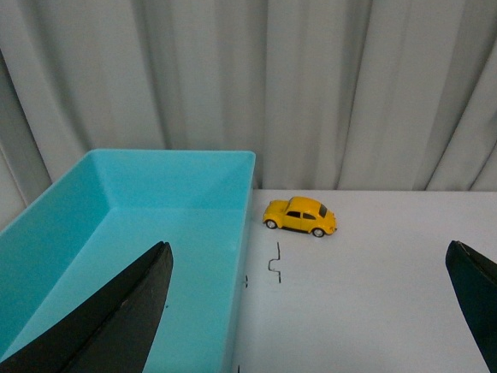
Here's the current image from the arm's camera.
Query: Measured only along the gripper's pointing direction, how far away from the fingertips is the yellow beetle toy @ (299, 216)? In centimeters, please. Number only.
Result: 30.4
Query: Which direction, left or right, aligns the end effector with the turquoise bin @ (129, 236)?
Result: left
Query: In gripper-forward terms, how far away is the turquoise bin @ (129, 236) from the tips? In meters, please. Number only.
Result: 0.295
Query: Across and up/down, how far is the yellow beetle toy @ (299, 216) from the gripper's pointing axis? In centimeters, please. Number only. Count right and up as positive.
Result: (2.8, -22.0)
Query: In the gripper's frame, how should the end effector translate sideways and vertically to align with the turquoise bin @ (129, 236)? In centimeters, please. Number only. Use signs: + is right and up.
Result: (-21.2, -25.0)
